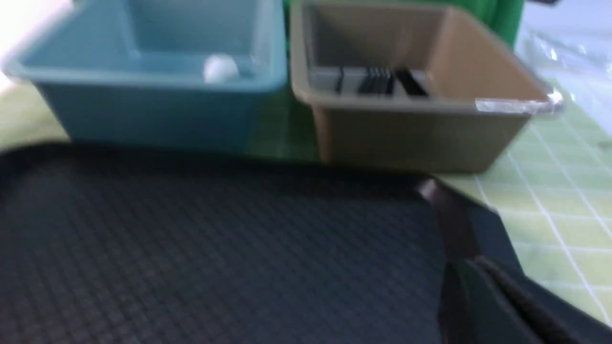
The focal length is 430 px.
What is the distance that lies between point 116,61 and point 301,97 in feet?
1.01

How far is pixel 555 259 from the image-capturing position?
342 millimetres

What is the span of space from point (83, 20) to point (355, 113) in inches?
12.97

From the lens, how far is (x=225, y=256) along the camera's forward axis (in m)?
0.32

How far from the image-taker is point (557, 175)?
437 mm

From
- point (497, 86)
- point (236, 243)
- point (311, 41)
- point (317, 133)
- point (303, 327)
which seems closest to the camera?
point (303, 327)

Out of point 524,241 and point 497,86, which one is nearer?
point 524,241

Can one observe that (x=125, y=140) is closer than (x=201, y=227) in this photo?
No

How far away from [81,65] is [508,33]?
0.56 meters

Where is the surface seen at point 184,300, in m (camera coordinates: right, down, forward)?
(-0.086, 0.080, 0.286)

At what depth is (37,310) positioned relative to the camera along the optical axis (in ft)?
0.90

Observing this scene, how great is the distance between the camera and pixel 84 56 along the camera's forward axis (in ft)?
1.52

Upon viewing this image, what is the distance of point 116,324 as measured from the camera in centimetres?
26.9

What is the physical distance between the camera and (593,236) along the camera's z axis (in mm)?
366

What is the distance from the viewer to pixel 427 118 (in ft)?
1.17

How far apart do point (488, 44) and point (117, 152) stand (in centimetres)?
40.6

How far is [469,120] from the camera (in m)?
0.36

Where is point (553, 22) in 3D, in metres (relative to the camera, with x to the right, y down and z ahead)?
(0.406, -0.269, 0.743)

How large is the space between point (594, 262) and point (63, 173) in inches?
17.64

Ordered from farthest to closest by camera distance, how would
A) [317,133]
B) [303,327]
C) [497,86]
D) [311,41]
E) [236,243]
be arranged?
1. [311,41]
2. [497,86]
3. [317,133]
4. [236,243]
5. [303,327]

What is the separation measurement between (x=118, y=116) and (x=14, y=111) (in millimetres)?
176

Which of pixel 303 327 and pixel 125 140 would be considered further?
pixel 125 140

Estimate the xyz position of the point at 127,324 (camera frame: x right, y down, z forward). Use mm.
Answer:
(-116, 89, 269)
